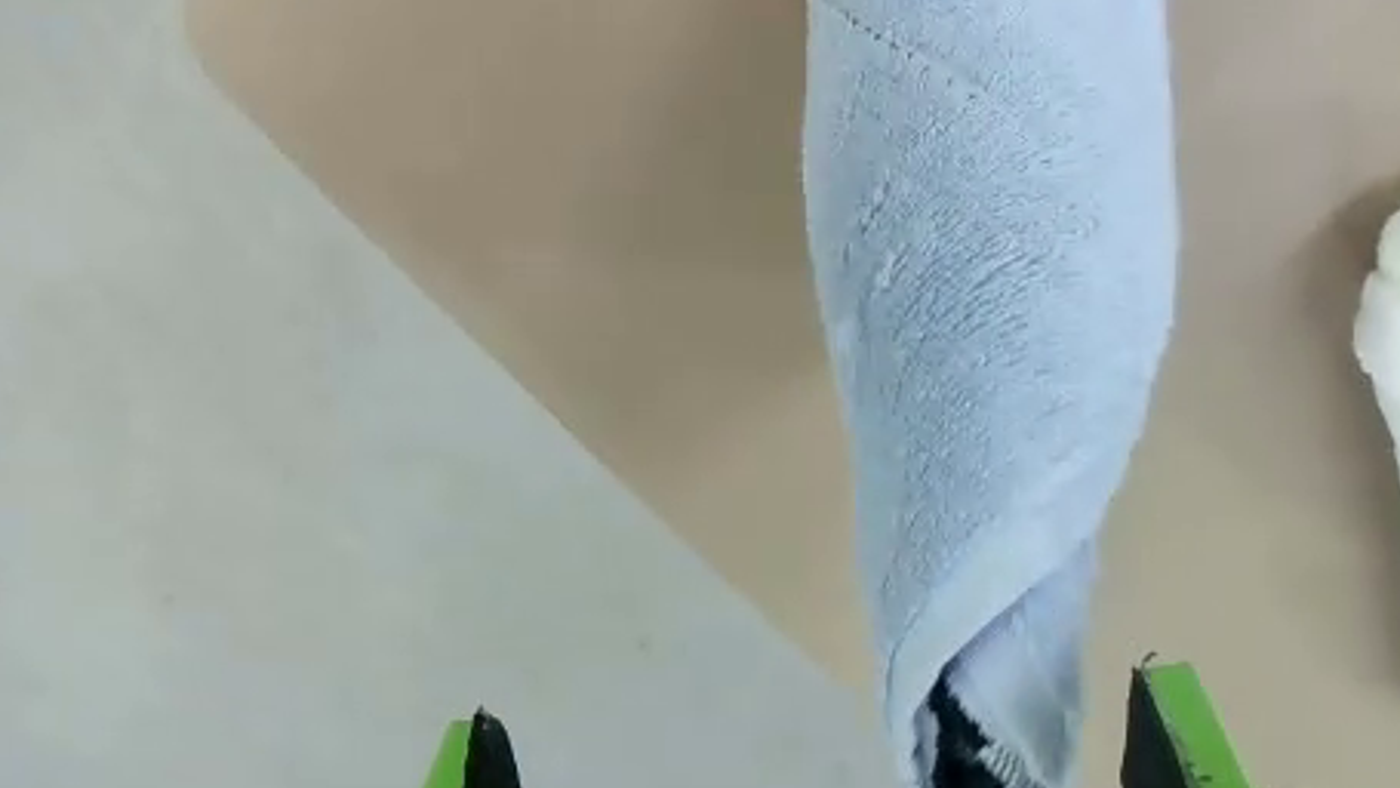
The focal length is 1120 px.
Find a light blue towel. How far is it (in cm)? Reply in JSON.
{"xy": [992, 90], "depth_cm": 16.2}
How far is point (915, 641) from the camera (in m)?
0.140
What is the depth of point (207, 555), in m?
1.536
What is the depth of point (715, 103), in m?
0.292
